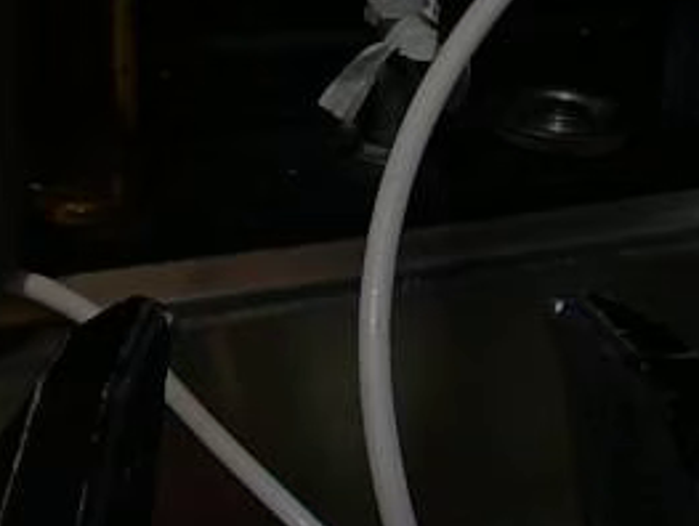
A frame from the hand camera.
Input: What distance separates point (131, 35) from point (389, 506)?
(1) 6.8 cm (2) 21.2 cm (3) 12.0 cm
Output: 2
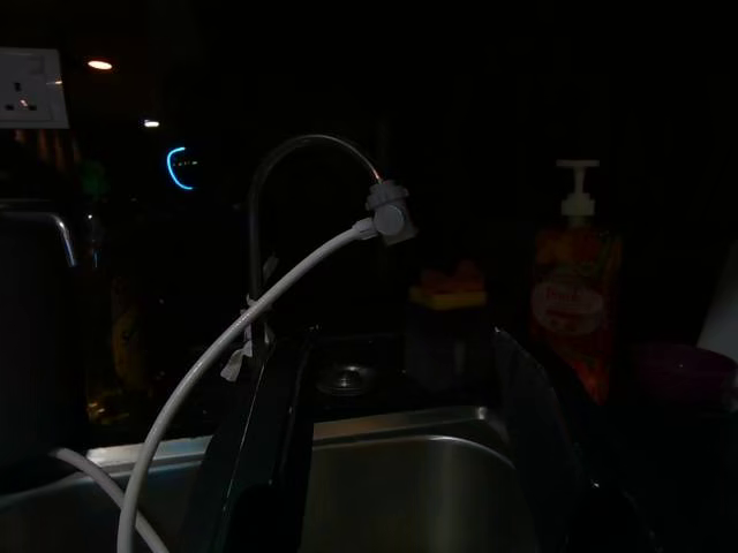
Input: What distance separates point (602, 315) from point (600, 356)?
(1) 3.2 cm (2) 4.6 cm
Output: 2
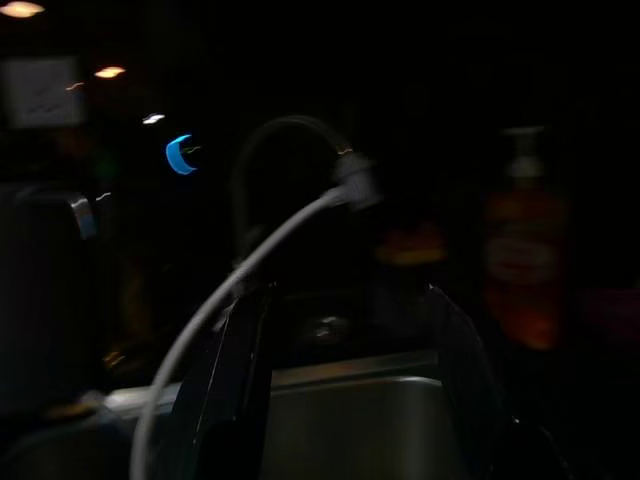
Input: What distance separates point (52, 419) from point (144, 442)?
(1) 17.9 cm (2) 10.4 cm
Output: 1
